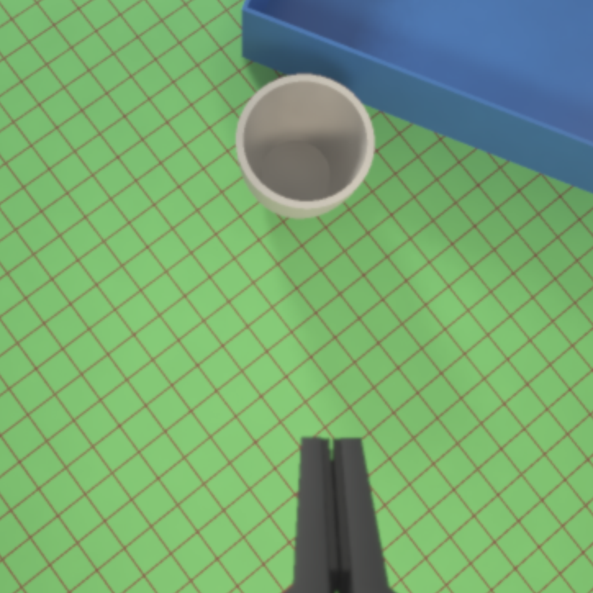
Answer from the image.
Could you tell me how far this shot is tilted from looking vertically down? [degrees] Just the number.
6
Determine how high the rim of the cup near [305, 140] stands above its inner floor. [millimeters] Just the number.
60
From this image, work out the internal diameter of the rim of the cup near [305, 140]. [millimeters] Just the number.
61
